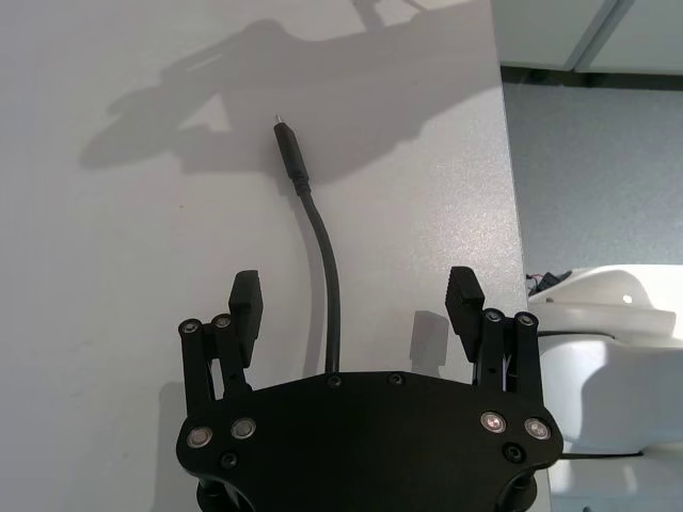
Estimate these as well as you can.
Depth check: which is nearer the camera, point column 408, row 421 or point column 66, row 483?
point column 408, row 421
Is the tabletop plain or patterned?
Plain, with no bold pattern
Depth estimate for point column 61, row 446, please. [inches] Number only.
6.8
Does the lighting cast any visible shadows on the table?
Yes, large grey shadows
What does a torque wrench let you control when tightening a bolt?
How much turning force is applied
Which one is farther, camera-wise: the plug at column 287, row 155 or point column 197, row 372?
plug at column 287, row 155
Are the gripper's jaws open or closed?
Open
